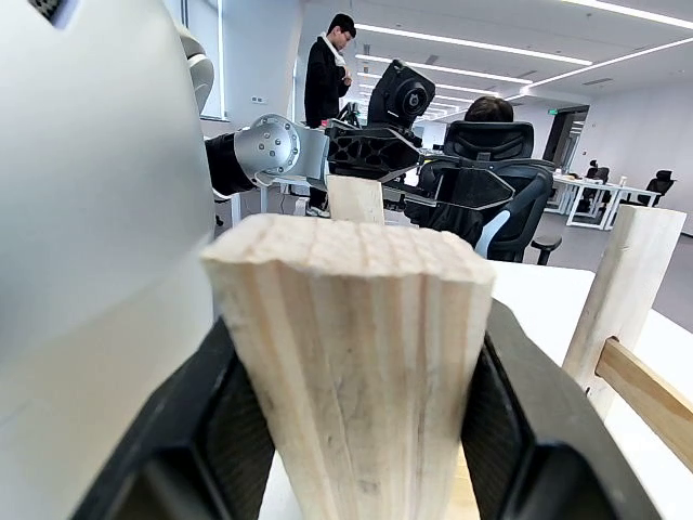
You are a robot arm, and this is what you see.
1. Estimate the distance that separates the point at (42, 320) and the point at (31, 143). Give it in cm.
5.9
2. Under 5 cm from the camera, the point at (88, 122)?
no
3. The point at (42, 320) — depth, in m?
0.114
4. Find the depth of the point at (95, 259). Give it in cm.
13.1
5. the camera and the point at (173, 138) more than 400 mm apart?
no
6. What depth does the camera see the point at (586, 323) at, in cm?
23.3
